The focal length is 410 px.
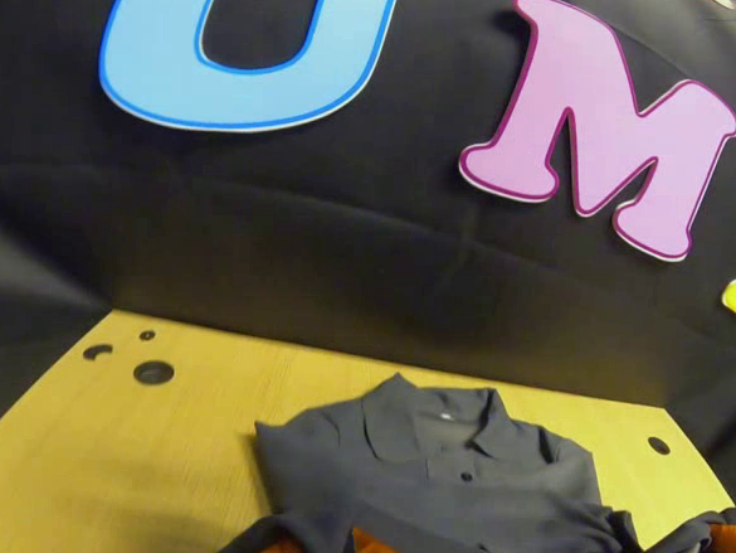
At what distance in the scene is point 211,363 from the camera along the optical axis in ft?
1.629

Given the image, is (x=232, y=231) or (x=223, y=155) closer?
(x=223, y=155)

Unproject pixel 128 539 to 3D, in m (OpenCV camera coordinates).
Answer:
(-0.194, 0.232, 0.215)

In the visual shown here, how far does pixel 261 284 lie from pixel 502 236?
30.1 centimetres

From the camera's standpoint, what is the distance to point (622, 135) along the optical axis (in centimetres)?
36.9

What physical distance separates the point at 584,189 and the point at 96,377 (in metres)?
0.642

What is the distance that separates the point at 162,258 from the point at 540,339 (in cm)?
53.2

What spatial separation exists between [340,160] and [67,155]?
326 millimetres

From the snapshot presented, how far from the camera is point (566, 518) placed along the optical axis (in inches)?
12.82

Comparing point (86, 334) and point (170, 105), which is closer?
point (170, 105)

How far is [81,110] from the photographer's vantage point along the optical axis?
0.338m

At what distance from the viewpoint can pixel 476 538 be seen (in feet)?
1.001

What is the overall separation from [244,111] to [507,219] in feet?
1.002

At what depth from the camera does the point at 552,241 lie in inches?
17.63

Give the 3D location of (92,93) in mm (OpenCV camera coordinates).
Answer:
(-290, -255, 330)

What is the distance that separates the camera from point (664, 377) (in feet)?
1.890

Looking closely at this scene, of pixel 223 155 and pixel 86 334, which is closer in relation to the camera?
pixel 223 155

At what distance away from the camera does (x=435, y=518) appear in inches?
12.90

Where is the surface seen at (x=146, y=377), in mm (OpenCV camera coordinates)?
(-280, 134, 438)

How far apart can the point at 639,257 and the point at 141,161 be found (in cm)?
61.7

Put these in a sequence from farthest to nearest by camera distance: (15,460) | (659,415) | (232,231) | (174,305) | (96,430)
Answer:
(659,415)
(174,305)
(232,231)
(96,430)
(15,460)

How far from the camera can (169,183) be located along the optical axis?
40.7cm

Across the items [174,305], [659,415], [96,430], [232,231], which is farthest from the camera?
[659,415]
